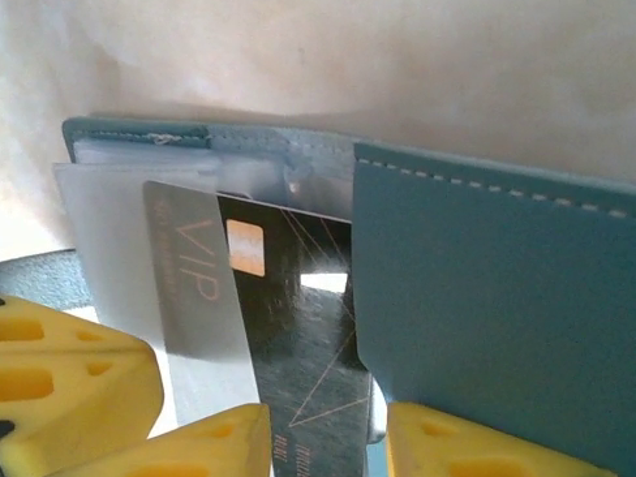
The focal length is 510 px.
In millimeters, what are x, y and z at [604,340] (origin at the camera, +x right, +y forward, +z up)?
(35, 61, -12)

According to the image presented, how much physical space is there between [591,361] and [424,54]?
5.0 centimetres

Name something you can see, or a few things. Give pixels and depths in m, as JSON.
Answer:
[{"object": "dark card", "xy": [300, 332], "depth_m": 0.103}]

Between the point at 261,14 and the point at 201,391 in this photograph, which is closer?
the point at 261,14

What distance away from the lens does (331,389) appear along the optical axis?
0.104 m

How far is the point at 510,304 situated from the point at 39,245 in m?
0.185

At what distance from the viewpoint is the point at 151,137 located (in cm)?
12.0

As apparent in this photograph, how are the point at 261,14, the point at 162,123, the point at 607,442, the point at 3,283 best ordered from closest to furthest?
the point at 607,442, the point at 261,14, the point at 162,123, the point at 3,283

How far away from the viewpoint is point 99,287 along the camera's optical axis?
14.0 cm

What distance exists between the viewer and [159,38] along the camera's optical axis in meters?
0.113

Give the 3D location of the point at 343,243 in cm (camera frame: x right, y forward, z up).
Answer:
(0.4, 9.0, -0.1)

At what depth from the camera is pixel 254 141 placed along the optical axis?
104 millimetres

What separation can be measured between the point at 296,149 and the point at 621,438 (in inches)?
2.69

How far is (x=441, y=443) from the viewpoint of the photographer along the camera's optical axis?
2.89 inches

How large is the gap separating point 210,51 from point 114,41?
3.3 centimetres

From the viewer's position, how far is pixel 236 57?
0.335ft

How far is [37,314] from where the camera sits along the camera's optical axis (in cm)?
11.3

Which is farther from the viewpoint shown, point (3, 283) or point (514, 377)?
point (3, 283)
